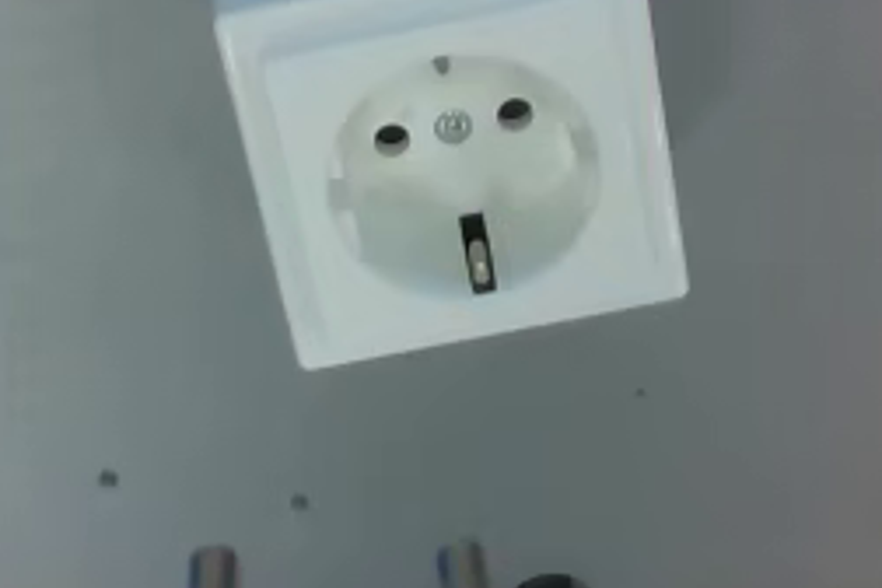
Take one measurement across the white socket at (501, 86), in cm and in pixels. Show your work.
Actual span ≈ 6.0 cm
Endpoints: (241, 137), (654, 57)
Span in the image = √((654 - 241)² + (137 - 57)²) = 421 px
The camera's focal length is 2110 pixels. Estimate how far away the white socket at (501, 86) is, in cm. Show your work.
Distance from the camera = focal length · actual span / span in the image = 2110 · 6.0 / 421 = 30.1 cm
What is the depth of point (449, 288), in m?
0.32
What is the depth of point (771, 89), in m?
0.35
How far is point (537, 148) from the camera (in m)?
0.32
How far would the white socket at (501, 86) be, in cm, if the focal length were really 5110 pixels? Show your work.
Distance from the camera = focal length · actual span / span in the image = 5110 · 6.0 / 421 = 72.8 cm
